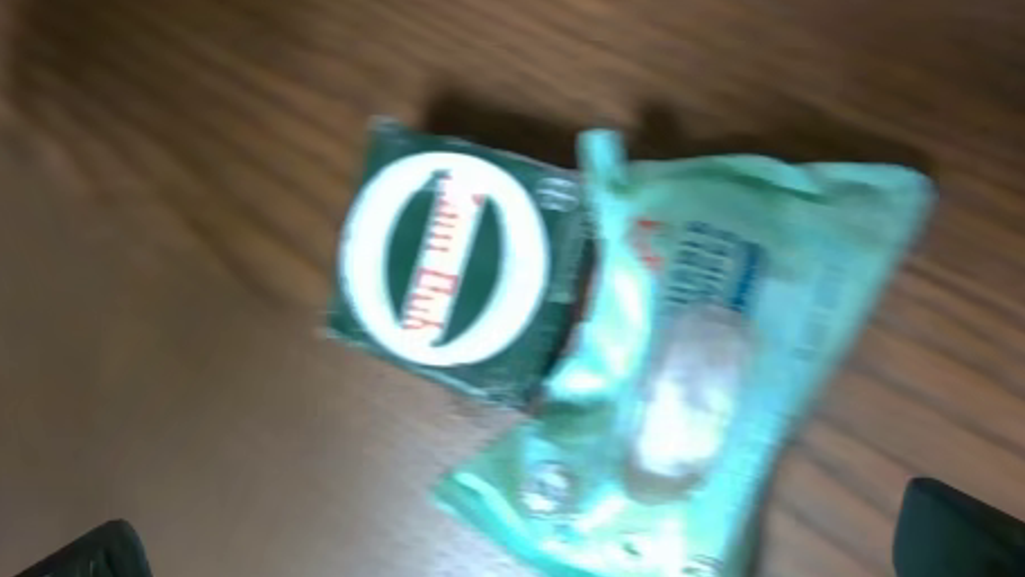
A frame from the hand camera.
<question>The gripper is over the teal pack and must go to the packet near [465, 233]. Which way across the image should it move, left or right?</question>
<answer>left</answer>
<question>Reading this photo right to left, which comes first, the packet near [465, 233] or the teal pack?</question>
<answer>the teal pack</answer>
